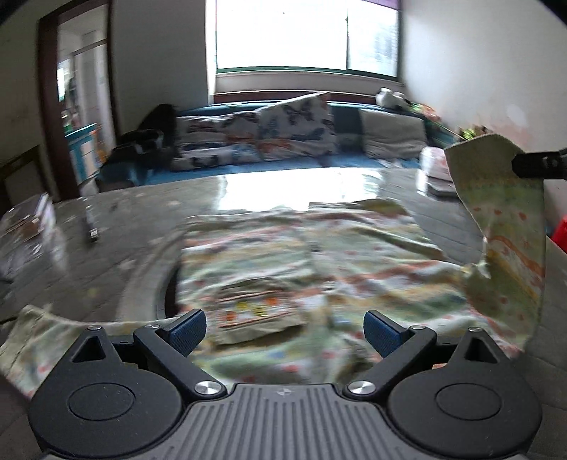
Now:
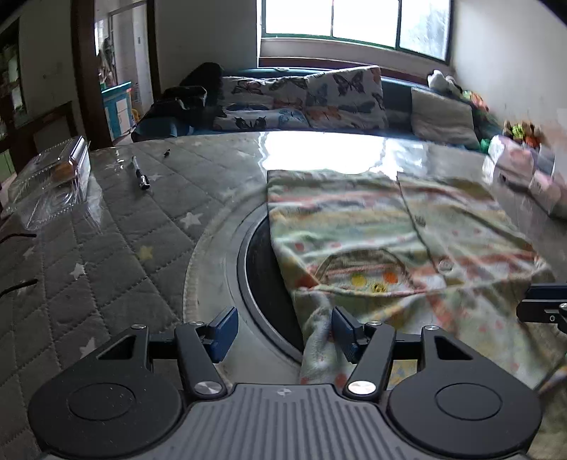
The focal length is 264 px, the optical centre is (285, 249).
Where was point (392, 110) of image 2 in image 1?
[342, 134]
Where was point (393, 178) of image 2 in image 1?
[304, 209]
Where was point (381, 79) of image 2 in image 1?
[330, 104]
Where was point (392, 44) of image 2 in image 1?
[343, 67]
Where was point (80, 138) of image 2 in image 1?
[44, 193]
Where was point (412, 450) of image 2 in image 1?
on the gripper
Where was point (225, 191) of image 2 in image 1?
[155, 239]
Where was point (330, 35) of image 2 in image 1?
[281, 65]
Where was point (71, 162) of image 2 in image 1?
[36, 219]
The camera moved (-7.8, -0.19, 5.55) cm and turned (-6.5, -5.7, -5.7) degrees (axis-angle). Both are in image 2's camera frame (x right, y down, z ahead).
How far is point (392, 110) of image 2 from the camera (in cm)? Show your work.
In image 1: (342, 134)
Lens distortion: too large to triangulate
Depth ~ 167.8 cm
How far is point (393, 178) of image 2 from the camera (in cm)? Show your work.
In image 1: (304, 209)
Lens distortion: too large to triangulate
Depth ~ 34.1 cm
